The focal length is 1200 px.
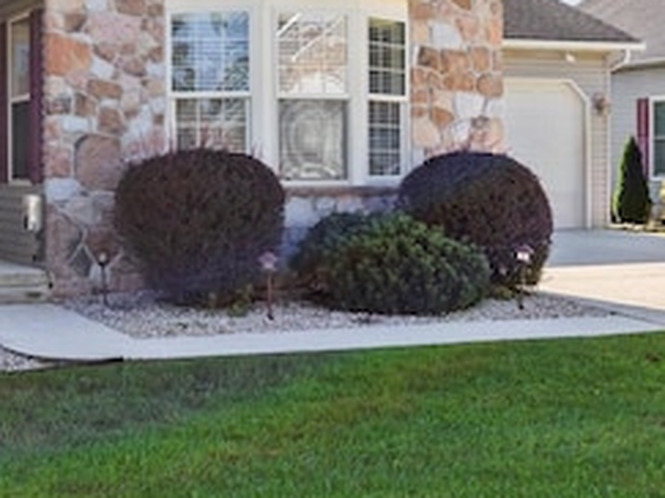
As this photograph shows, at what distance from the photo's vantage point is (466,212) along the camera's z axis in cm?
1100

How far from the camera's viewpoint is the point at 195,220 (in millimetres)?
9912

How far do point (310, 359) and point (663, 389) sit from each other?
217 centimetres

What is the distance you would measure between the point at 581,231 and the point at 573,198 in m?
0.53

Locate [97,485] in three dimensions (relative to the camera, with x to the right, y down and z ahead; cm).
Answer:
(-102, 103, 517)

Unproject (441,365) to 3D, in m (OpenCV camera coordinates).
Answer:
(0.69, 0.74, 7.98)

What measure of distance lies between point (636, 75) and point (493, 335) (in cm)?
1785

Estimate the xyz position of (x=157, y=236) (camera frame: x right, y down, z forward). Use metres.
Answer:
(-1.48, -0.10, 10.03)

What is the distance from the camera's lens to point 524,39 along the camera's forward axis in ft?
57.5

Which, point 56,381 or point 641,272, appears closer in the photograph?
point 56,381

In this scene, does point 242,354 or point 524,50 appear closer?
point 242,354

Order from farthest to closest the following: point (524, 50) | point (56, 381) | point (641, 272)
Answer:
point (524, 50) > point (641, 272) > point (56, 381)

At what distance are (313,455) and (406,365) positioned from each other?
222cm

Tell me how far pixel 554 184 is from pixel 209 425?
1352 centimetres

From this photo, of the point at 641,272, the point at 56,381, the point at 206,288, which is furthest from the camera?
the point at 641,272

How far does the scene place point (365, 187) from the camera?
1152cm

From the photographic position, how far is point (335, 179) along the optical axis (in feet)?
37.6

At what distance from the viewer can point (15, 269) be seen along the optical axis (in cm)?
1092

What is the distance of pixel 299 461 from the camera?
5.70 m

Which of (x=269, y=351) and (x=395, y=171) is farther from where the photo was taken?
(x=395, y=171)

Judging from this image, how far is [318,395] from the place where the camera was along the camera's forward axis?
7081mm

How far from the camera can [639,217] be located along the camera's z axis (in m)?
22.9

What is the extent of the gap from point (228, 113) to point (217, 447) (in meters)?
5.61
